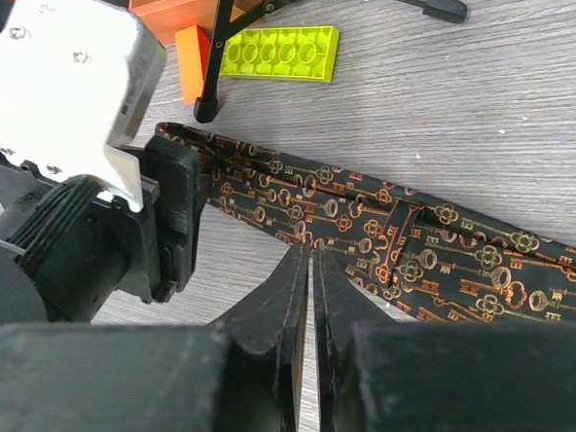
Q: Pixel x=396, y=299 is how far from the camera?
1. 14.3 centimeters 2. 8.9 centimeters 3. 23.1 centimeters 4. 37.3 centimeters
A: 3. 23.1 centimeters
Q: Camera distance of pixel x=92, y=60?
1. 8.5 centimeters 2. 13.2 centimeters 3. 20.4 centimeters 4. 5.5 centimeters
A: 2. 13.2 centimeters
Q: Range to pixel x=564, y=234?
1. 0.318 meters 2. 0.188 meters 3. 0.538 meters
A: 2. 0.188 meters
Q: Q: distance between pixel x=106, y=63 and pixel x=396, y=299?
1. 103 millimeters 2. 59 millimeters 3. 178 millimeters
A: 3. 178 millimeters
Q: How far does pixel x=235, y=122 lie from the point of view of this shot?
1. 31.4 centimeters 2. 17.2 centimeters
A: 1. 31.4 centimeters
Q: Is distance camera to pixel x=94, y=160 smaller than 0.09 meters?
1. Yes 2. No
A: 2. No
